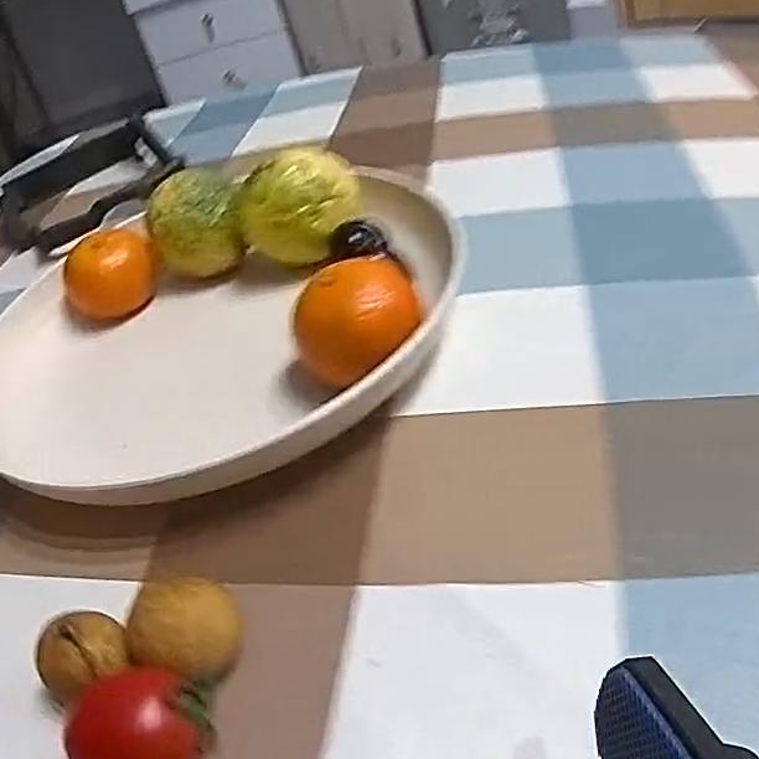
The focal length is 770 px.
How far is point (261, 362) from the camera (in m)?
0.269
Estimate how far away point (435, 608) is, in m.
0.179
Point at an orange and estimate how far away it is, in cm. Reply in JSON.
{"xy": [355, 318], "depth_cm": 21.8}
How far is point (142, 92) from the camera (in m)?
2.158
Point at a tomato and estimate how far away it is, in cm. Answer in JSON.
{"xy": [134, 737], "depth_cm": 15.1}
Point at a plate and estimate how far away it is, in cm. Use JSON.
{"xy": [182, 401], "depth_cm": 26.6}
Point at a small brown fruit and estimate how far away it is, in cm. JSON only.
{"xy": [78, 648], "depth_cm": 17.3}
